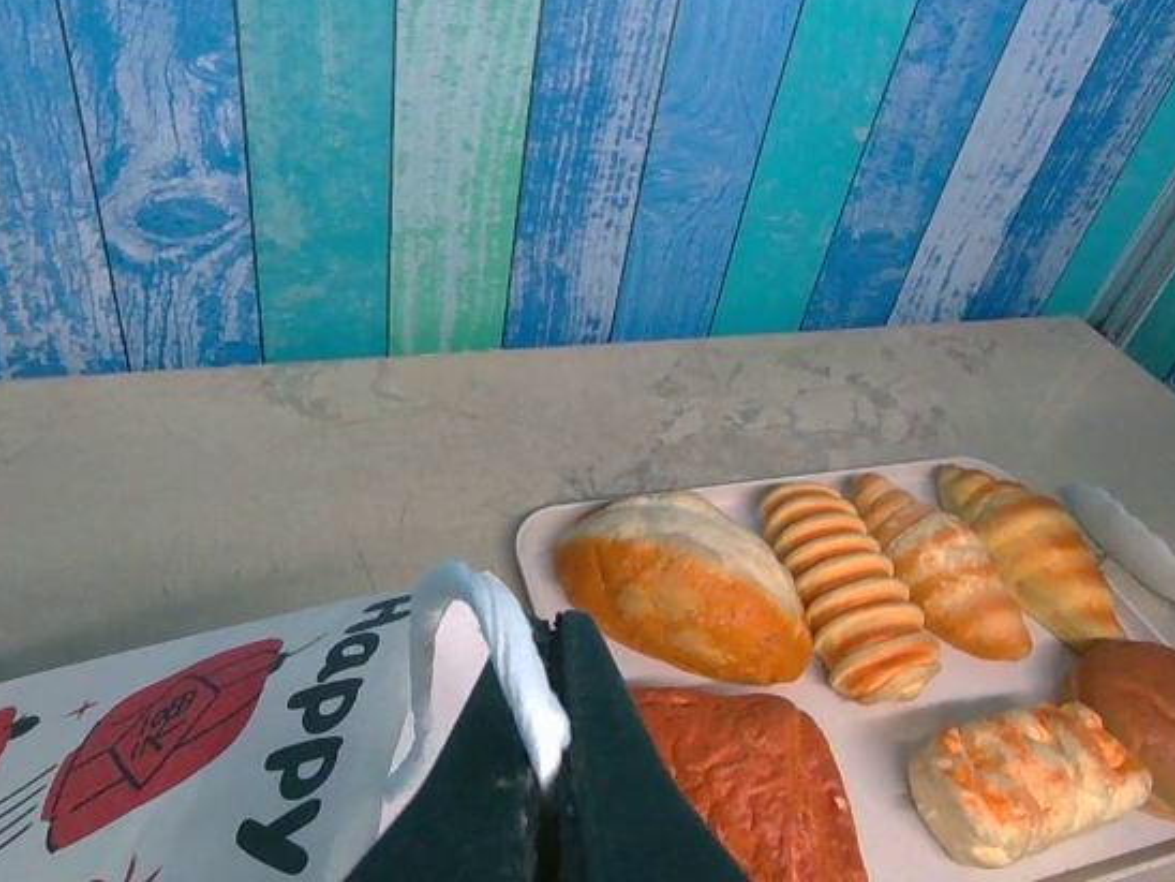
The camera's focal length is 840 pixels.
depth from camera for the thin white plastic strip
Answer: ~69 millimetres
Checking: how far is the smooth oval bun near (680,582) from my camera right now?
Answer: ~443 millimetres
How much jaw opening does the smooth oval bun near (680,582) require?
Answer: ~87 millimetres
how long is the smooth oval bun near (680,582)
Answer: ~144 millimetres
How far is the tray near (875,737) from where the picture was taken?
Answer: ~443 millimetres
